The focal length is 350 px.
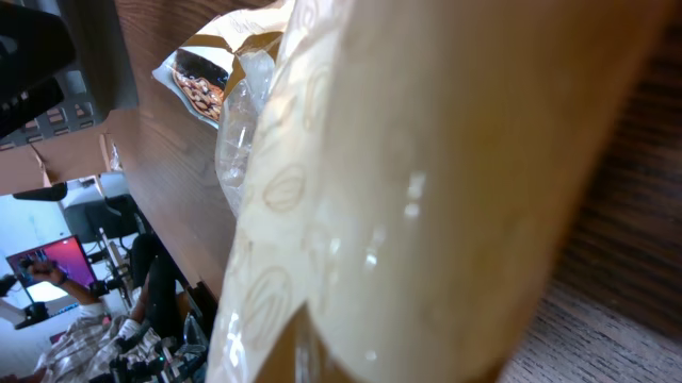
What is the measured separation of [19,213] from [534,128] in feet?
8.72

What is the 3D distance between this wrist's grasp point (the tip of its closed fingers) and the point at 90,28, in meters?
0.37

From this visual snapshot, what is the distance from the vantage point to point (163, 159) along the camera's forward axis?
372mm

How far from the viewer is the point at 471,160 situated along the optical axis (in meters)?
0.08

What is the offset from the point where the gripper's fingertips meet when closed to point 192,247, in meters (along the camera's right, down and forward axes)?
(-0.170, 0.032, 0.307)

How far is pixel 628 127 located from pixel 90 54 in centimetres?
40.8

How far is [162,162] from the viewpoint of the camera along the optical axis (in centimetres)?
38.2

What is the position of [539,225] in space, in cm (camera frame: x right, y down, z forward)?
(5.0, 0.9, 8.5)

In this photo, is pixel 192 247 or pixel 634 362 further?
pixel 192 247

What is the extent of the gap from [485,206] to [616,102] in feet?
0.11

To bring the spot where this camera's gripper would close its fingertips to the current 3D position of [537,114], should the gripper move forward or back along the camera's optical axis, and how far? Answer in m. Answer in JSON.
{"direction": "back", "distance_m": 0.019}

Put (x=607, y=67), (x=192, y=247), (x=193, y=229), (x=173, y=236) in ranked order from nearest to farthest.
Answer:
(x=607, y=67), (x=193, y=229), (x=192, y=247), (x=173, y=236)

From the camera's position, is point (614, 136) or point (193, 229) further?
point (193, 229)

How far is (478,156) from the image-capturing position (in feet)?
0.26

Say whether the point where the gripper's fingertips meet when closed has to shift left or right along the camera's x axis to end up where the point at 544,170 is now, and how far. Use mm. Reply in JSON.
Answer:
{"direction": "right", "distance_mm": 48}

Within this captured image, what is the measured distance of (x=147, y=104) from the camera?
0.35 m

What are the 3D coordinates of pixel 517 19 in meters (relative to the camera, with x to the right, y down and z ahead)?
(0.037, -0.035, 0.070)

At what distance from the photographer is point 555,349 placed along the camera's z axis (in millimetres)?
93

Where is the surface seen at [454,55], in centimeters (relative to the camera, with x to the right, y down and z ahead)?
(2.6, -2.9, 7.5)

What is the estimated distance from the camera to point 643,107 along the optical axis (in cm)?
6.4

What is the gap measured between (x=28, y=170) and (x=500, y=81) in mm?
755

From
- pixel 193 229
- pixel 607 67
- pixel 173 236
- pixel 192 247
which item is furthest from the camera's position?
pixel 173 236

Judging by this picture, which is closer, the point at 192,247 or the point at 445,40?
the point at 445,40

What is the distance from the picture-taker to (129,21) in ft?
1.02

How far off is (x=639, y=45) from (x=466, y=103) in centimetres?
3.1

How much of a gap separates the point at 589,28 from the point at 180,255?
0.50m

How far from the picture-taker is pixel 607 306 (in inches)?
3.12
